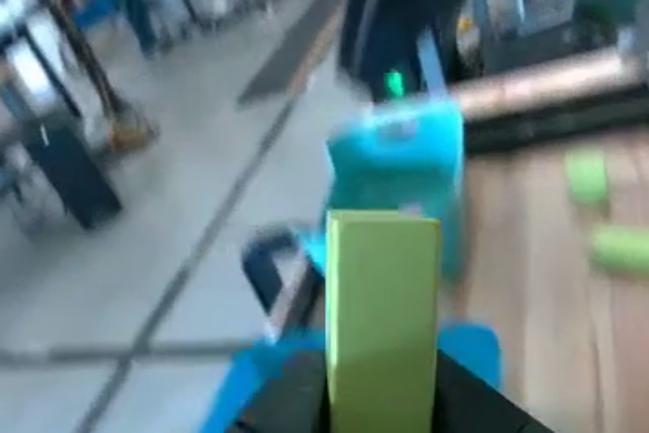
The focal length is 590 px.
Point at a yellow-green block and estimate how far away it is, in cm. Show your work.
Pixel: (380, 242)
Edge pixels: (330, 402), (432, 406)
Apparent span = √((432 − 330)² + (406 − 402)²) = 102 px
True span ≈ 1.4 cm
Depth = focal length × true span / apparent span = 590 × 1.4 / 102 = 8.1 cm
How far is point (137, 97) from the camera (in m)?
4.94
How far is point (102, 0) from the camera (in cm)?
462.0
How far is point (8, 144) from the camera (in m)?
3.27
